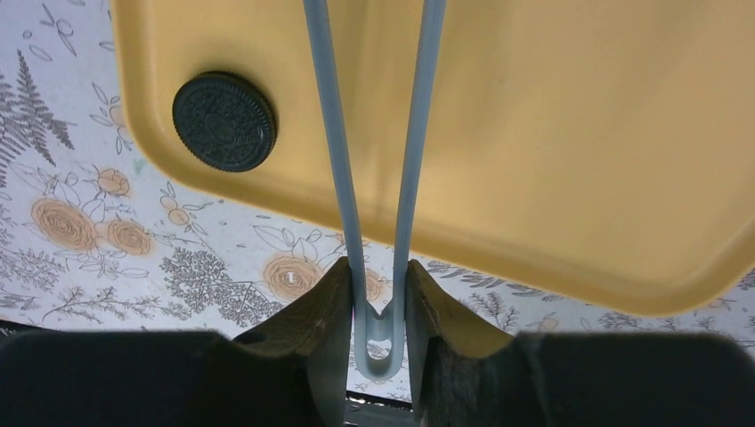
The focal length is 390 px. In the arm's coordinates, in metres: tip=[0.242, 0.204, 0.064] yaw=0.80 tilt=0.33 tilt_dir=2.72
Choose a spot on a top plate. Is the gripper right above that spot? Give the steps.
Top plate: at (586, 200)
Going straight down, the gripper lands at: (393, 193)
Gap right in the picture ≈ 0.095 m
Gap up in the picture ≈ 0.001 m
Picture right, in the arm's axes = (cos(yaw), sin(yaw)) = (cos(0.80), sin(0.80)) = (0.697, 0.717)
Picture up, in the arm's axes = (-sin(yaw), cos(yaw)) = (-0.717, 0.697)
Move = gap right × picture right + gap up × picture up = 0.095 × (0.697, 0.717) + 0.001 × (-0.717, 0.697) = (0.065, 0.069) m
Goal = tip + move = (0.242, 0.204) + (0.065, 0.069) = (0.307, 0.273) m
Length of the move = √(0.065² + 0.069²) = 0.095 m
Lined up (within 0.02 m)? 0.095 ≥ 0.02, so no
